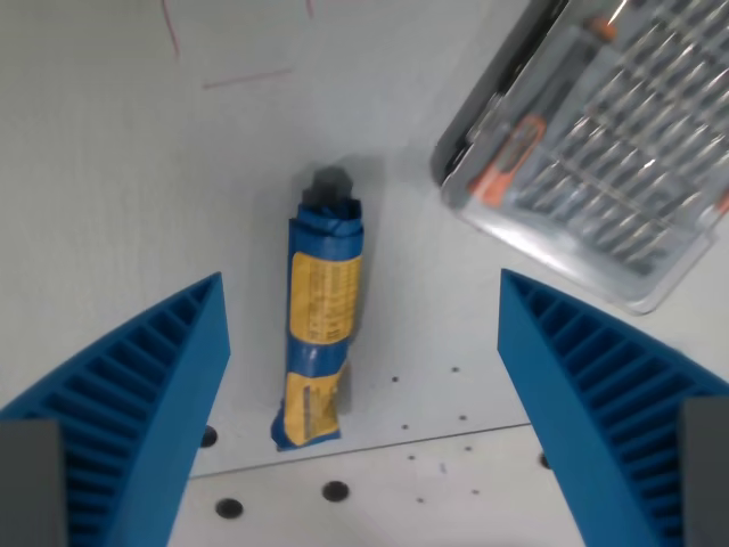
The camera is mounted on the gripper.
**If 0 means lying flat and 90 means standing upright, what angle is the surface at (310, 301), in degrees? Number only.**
20

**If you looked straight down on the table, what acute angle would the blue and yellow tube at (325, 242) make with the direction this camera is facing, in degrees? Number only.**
8

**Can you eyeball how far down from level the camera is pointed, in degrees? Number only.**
63

